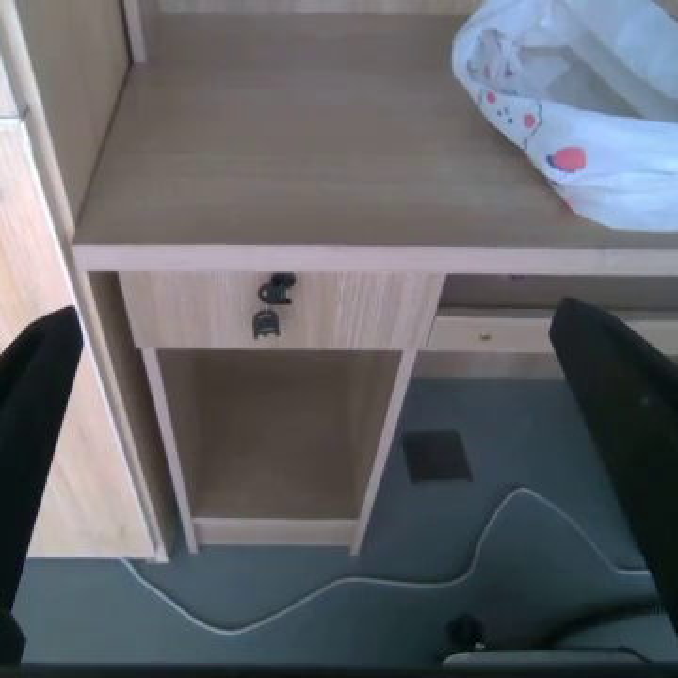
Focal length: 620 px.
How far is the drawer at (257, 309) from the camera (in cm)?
59.2
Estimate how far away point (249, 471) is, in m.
1.05
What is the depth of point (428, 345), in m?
0.62
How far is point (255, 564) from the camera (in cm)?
108.0
